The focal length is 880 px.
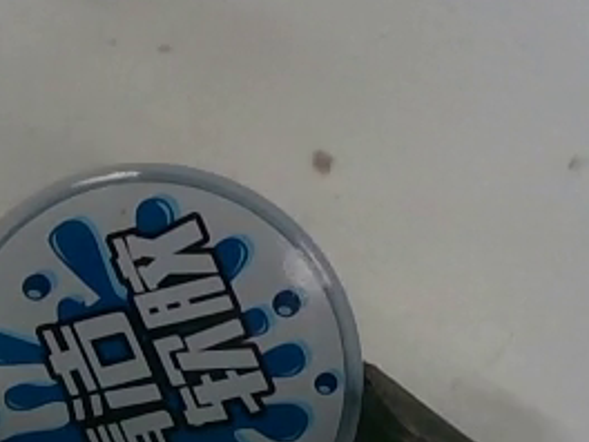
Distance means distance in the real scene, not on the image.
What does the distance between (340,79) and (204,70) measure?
0.127 ft

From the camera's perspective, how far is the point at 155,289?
12.4 cm

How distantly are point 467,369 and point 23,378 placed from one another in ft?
0.537

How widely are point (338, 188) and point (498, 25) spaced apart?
6.5cm

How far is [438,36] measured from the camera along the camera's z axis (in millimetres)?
258

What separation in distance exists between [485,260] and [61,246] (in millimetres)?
162

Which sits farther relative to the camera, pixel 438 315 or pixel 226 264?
pixel 438 315

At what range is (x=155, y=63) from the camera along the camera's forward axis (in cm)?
24.8

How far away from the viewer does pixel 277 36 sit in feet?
0.829

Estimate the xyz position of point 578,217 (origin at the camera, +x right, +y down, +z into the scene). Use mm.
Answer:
(81, 0, 262)

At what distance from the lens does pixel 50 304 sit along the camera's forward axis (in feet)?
0.402

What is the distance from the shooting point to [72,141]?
245 millimetres

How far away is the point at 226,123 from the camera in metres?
0.250

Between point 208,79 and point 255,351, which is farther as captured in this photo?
point 208,79

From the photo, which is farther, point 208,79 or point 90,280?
point 208,79

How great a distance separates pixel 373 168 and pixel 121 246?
0.462 ft

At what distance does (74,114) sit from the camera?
0.245m

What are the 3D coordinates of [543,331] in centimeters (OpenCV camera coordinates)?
(7.1, 3.2, 26.1)

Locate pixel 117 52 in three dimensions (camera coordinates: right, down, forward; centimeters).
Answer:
(-5.0, -4.8, 24.7)

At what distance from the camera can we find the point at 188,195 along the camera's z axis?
0.412 feet

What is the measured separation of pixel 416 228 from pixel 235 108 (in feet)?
0.203
